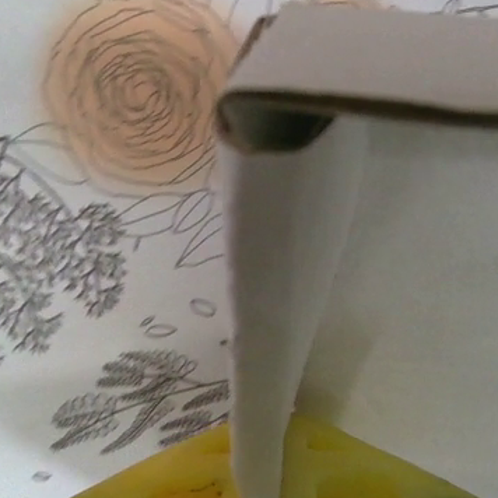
Operator: What is the two-direction offset between the gripper axis and the paper box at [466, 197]? No need to be exact.
Robot: 4 centimetres right, 3 centimetres up
Operator: In this picture, how far from the camera is the paper box? No need to be exact.
Robot: 11 centimetres
